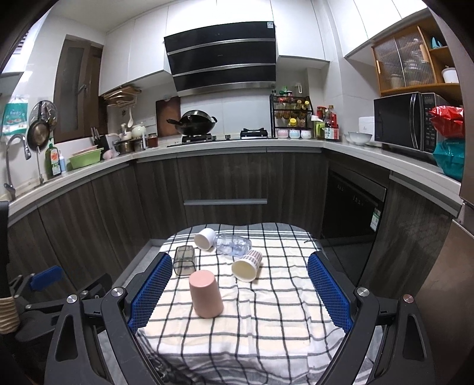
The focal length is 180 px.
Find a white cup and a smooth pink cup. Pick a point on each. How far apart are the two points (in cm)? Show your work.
White cup: pixel (246, 268), depth ≈ 48.3 cm
Smooth pink cup: pixel (208, 304), depth ≈ 35.9 cm
Offset in the image plane ≈ 9.9 cm
Depth offset = 48.3 − 35.9 = 12.4 cm
Distance = √(offset in the image plane² + depth offset²) = √(9.9² + 12.4²) = 15.9 cm
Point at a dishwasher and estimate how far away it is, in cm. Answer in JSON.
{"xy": [354, 198], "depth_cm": 74.7}
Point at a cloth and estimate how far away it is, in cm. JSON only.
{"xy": [275, 333], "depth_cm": 32.2}
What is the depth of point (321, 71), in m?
1.182
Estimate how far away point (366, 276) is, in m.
0.602
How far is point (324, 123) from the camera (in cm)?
112.1
